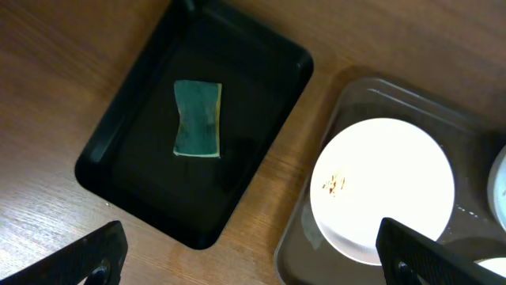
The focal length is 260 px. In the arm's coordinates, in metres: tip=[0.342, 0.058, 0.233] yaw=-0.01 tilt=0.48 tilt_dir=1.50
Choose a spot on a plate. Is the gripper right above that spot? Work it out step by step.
Plate: at (382, 177)
Where the gripper would land: (247, 173)
Error right in the image ~ 0.182 m
Error up in the image ~ -0.005 m
Image right, in the arm's axes = (cos(yaw), sin(yaw)) = (cos(-0.01), sin(-0.01)) = (1.000, -0.010)
Image up, in the arm's axes = (-sin(yaw), cos(yaw)) = (0.010, 1.000)
Move = error right * image right + error up * image up = 0.182 * (1.000, -0.010) + (-0.005) * (0.010, 1.000) = (0.182, -0.007) m
Goal = tip + move = (0.342, 0.058) + (0.182, -0.007) = (0.524, 0.051) m
Distance to move = sqrt(0.182**2 + (-0.007)**2) = 0.182 m
Lined up (within 0.02 m)? 0.182 >= 0.02, so no
